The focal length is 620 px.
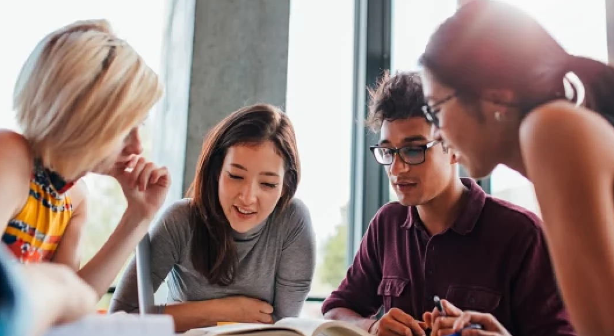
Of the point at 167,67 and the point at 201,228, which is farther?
the point at 167,67

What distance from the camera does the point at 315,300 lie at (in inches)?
122

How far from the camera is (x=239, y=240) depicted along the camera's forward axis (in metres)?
1.91

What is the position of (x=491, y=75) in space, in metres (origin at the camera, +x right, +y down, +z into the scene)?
(0.33, -0.17, 1.11)

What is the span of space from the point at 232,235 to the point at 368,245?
1.37ft

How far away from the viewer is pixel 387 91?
5.65ft

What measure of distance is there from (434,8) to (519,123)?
1.62 metres

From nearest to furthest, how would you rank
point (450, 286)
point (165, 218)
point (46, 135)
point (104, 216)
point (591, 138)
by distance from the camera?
point (591, 138) → point (46, 135) → point (450, 286) → point (165, 218) → point (104, 216)

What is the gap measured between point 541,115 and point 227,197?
43.2 inches

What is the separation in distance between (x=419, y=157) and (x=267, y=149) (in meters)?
0.45

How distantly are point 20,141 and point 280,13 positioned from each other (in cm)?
225

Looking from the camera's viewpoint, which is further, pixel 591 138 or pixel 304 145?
pixel 304 145

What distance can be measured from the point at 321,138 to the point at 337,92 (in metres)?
0.26

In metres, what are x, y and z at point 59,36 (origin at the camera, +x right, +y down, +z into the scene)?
(-0.51, -0.27, 1.29)

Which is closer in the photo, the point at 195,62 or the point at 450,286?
the point at 450,286

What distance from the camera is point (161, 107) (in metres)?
3.09

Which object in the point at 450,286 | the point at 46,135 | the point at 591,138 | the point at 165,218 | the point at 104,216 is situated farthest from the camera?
the point at 104,216

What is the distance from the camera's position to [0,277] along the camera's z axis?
501 mm

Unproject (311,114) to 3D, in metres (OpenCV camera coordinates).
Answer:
(0.03, -0.28, 3.26)

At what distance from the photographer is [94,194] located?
3.02 meters

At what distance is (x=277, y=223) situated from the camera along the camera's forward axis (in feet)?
6.40

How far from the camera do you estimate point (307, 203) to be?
3.15 meters

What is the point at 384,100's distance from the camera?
5.68 feet
